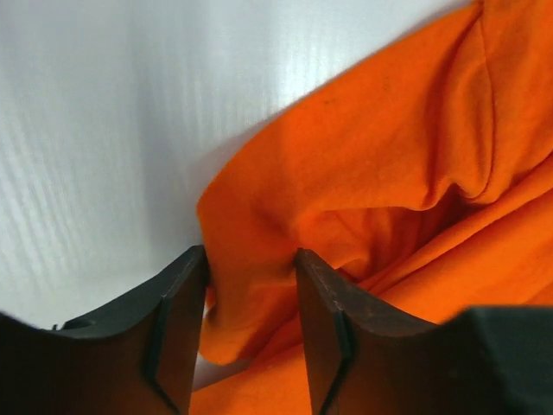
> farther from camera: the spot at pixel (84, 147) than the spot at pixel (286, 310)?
no
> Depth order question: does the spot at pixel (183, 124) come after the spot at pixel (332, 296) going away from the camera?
yes
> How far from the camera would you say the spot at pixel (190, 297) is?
10.7cm
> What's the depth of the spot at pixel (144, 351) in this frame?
6.1cm
